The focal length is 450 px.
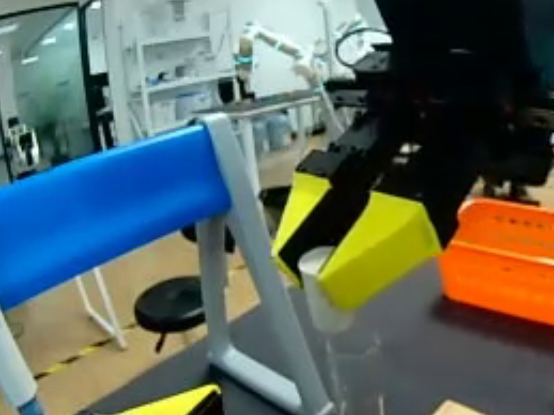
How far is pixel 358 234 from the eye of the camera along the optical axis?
0.15 m

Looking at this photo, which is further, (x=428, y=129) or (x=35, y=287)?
(x=35, y=287)

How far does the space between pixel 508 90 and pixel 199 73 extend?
507.0cm

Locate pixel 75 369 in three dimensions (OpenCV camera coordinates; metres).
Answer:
(-0.931, 0.685, 1.800)

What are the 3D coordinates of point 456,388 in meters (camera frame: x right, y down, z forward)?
(0.166, 0.175, 0.385)

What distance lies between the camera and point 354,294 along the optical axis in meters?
0.15

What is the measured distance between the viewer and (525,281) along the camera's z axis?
43.7 cm

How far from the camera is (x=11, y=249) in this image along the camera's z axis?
248mm

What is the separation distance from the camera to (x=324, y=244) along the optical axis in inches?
6.85

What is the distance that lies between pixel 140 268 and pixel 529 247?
8.127 feet

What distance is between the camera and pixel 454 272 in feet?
1.67

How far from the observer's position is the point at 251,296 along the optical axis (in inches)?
85.07

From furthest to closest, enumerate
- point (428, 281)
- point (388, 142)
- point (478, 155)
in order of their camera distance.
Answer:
point (428, 281) → point (388, 142) → point (478, 155)

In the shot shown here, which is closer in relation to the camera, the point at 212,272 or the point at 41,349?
the point at 212,272

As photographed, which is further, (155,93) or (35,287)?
(155,93)

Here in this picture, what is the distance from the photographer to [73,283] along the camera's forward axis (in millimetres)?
2654

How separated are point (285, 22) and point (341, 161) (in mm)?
5840

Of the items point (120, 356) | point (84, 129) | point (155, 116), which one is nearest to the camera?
point (120, 356)

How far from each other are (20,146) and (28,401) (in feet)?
5.83

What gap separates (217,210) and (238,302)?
1.84 meters

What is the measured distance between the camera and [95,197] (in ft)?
0.94

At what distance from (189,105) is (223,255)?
454.8cm

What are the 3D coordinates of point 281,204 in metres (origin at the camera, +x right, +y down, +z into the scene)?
(0.026, -0.019, 2.775)
